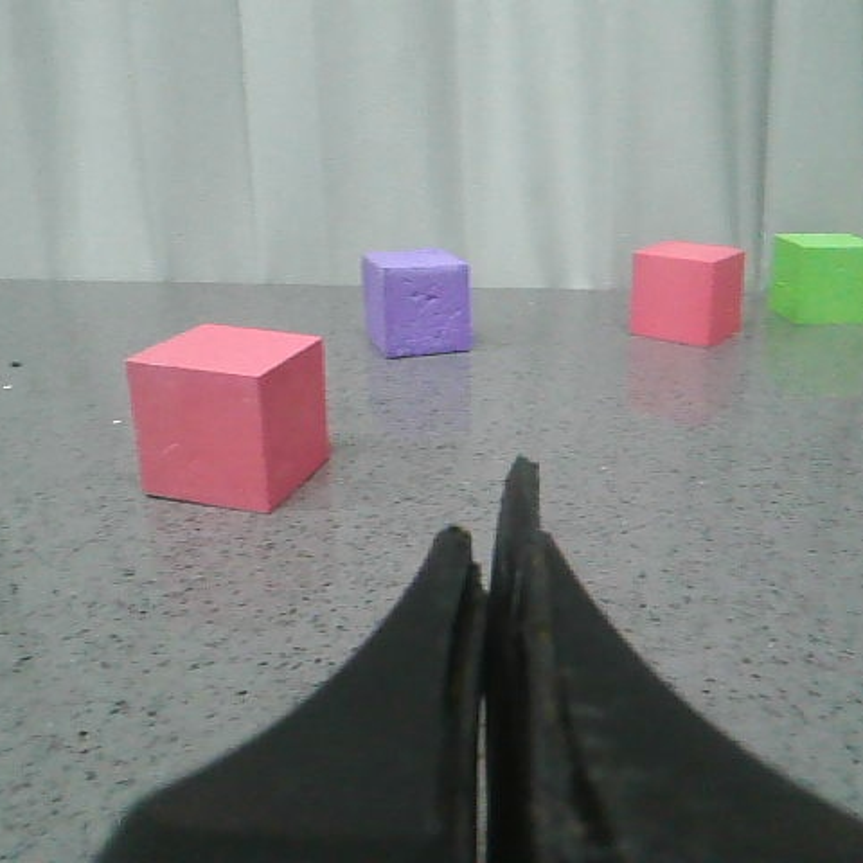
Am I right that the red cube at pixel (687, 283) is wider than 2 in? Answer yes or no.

Yes.

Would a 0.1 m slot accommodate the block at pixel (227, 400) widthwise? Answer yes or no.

Yes.

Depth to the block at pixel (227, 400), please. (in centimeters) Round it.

The block at pixel (227, 400) sits about 35 cm away.

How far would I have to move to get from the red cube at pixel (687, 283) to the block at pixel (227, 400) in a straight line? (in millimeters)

My estimate is 354 mm.

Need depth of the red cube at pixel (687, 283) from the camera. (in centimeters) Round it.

That's 61 cm.

